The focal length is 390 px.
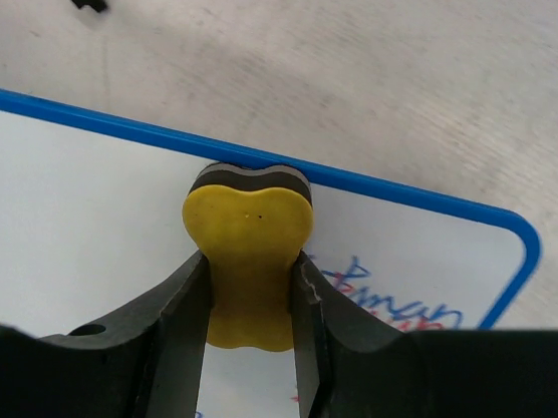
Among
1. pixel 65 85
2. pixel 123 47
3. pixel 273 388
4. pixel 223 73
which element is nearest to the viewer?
pixel 273 388

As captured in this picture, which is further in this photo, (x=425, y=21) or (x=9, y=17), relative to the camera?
(x=9, y=17)

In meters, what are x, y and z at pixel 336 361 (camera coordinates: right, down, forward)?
(0.009, 0.024, 0.061)

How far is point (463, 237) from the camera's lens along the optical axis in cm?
14.6

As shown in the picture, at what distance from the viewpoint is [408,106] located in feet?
0.682

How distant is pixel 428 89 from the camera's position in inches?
8.03

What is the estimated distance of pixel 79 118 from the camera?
13.4 cm

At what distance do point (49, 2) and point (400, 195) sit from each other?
11.41 inches

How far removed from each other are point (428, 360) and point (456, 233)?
120 mm

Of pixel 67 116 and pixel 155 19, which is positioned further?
pixel 155 19

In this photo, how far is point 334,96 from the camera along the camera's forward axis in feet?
0.722

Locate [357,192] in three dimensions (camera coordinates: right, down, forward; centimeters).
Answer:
(2.8, -0.6, 14.2)

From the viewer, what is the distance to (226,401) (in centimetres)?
19.7

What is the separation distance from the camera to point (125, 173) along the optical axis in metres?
0.144

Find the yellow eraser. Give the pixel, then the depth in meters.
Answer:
[247,233], 0.124 meters

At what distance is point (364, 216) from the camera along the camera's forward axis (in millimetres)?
144

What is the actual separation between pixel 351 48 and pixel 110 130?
0.455 ft

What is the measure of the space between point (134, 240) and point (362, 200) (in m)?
0.092
